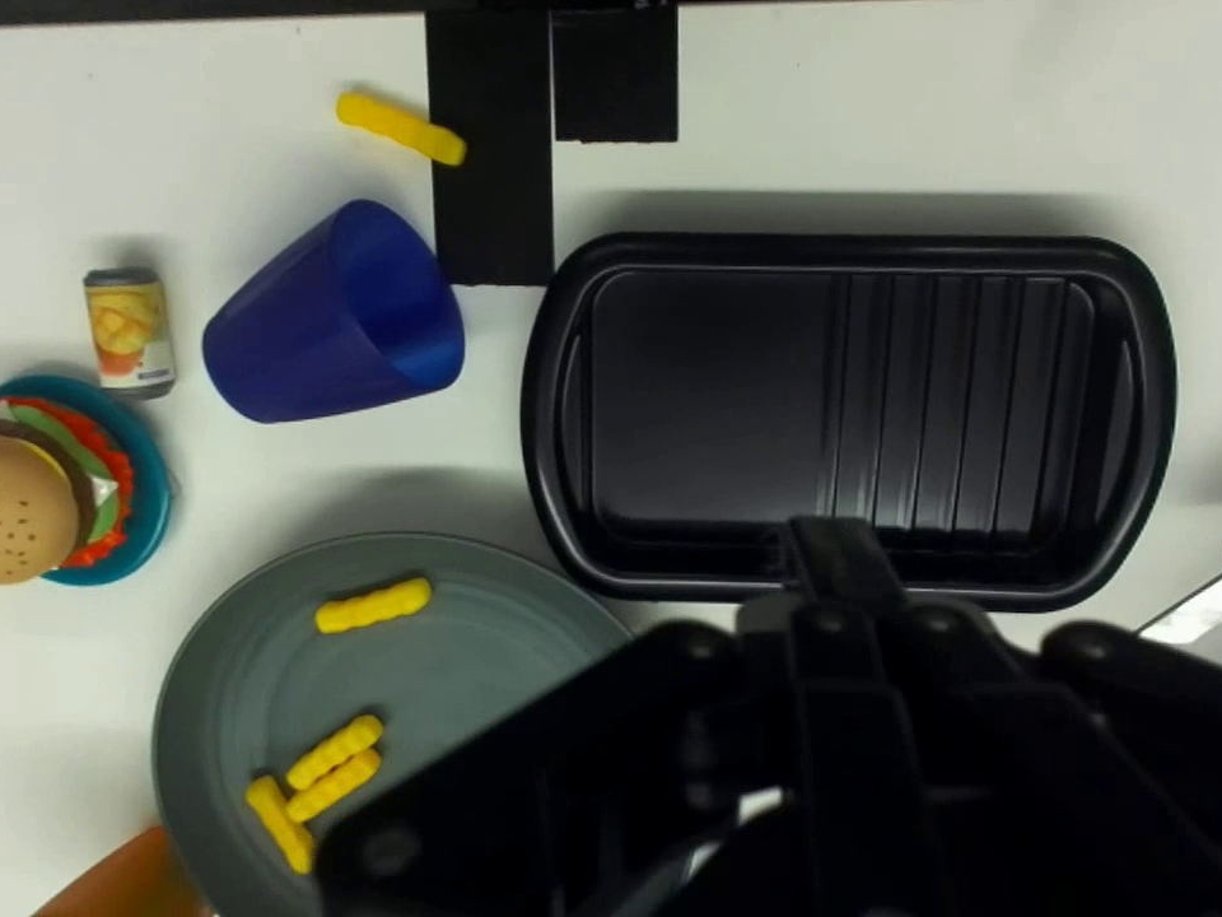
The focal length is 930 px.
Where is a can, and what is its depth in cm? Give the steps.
Pixel: (124, 288)
Edge pixels: (120, 268), (139, 397)
Size in pixels = √((139 - 120)² + (397 - 268)²) = 130 px
Real size ≈ 5.4 cm
Distance from the camera = focal length · real size / size in pixels = 930 · 5.4 / 130 = 38.6 cm
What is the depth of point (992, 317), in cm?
38.6
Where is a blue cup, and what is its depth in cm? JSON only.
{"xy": [334, 339], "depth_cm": 33.3}
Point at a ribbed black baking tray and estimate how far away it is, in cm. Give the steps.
Pixel: (910, 383)
Edge pixels: (522, 419), (1171, 425)
Size in pixels = √((1171 - 522)² + (425 - 419)²) = 649 px
Real size ≈ 25.8 cm
Distance from the camera = focal length · real size / size in pixels = 930 · 25.8 / 649 = 37.0 cm
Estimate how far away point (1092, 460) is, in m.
0.390
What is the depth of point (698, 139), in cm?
37.8
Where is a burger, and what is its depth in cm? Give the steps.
Pixel: (17, 492)
Edge pixels: (17, 398), (17, 581)
Size in pixels = 581 - 398 = 183 px
Real size ≈ 7.8 cm
Distance from the camera = focal length · real size / size in pixels = 930 · 7.8 / 183 = 39.6 cm
